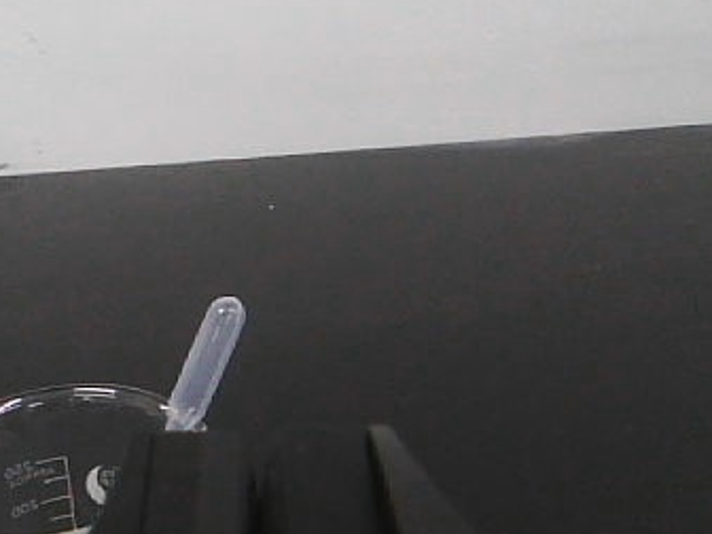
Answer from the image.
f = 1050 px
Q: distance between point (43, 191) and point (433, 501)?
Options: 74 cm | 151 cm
74 cm

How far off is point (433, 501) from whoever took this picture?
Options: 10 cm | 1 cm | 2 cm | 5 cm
10 cm

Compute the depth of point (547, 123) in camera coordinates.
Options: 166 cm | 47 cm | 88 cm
88 cm

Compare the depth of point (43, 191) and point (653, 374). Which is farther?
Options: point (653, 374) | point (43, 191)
point (43, 191)

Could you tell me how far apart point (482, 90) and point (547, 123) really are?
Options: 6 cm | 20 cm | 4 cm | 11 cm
6 cm

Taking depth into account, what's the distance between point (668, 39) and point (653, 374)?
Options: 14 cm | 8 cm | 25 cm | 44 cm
44 cm

